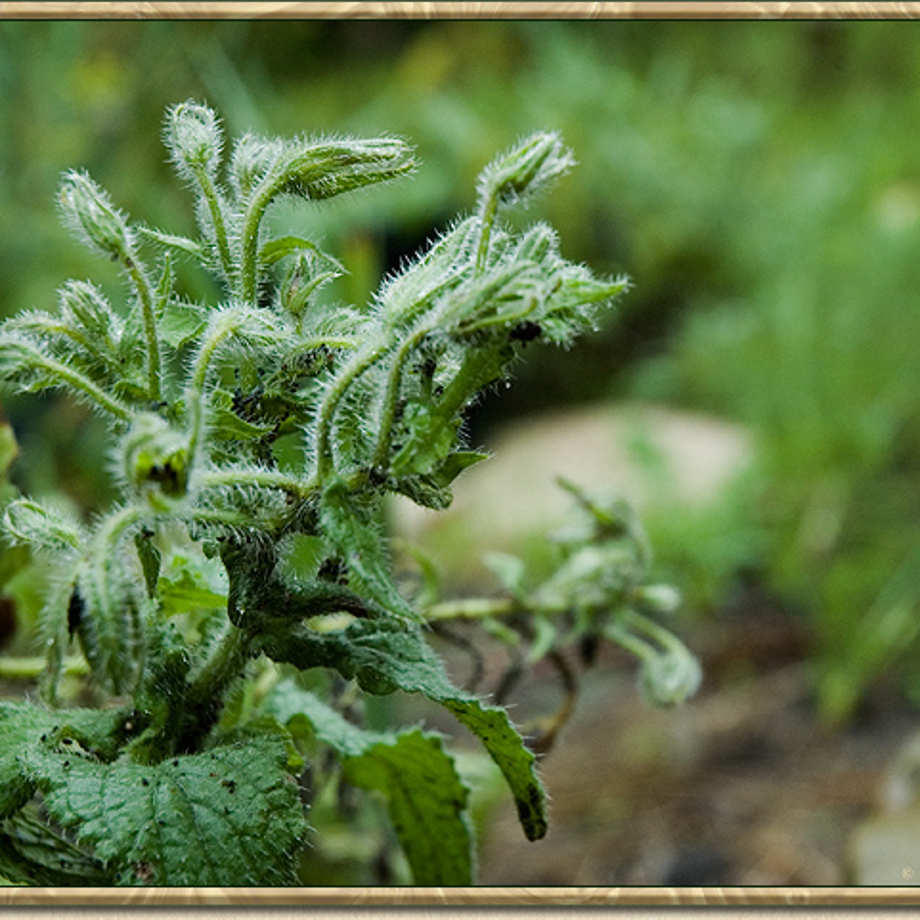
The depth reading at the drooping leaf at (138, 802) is 0.334 metres.
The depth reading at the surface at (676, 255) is 1.250 metres.
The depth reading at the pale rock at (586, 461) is 1.040 metres.
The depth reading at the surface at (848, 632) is 0.823 metres.
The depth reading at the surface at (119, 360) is 0.345 metres.
